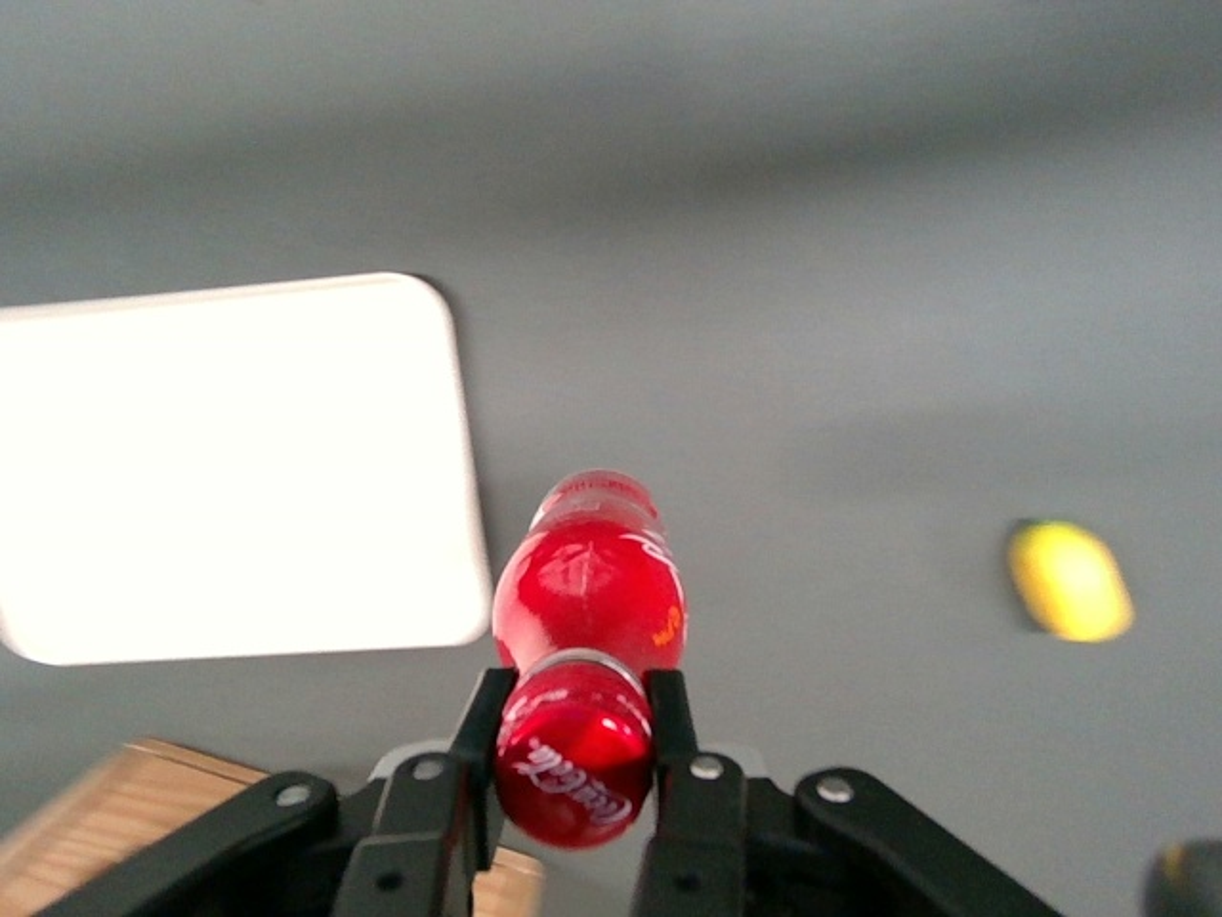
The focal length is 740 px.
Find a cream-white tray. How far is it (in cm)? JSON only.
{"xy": [231, 469], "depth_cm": 51.5}
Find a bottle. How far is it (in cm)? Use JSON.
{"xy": [589, 597], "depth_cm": 16.3}
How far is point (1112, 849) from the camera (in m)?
0.565
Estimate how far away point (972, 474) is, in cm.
49.7
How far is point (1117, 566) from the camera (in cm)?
50.9
